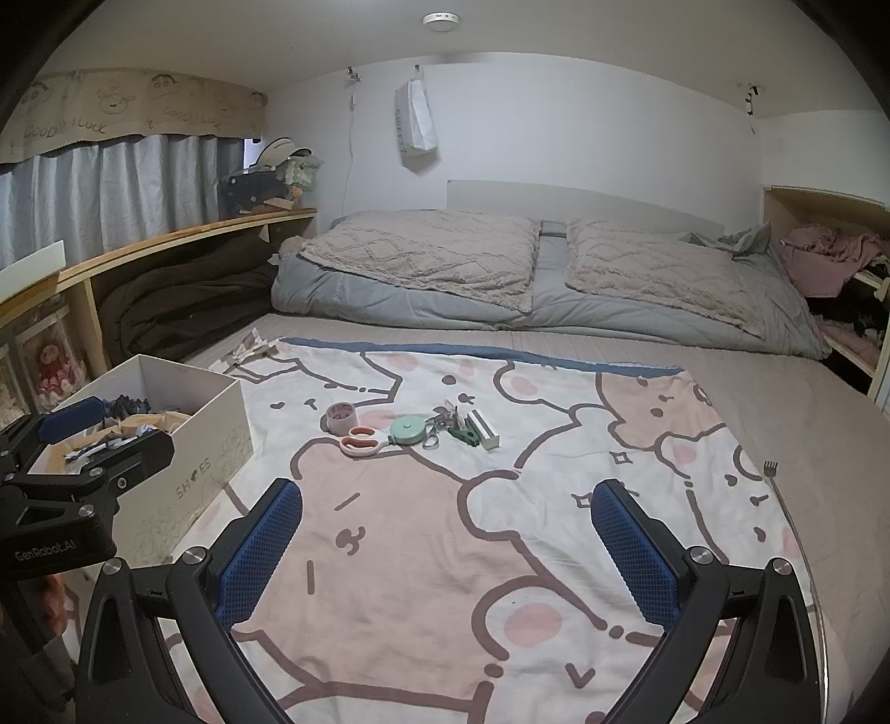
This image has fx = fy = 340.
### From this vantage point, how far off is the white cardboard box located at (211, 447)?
About 329 millimetres from the camera.

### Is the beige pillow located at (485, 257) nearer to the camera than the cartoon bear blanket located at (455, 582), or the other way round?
It looks like the cartoon bear blanket is nearer.

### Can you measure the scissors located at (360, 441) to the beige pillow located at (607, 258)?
~835 millimetres

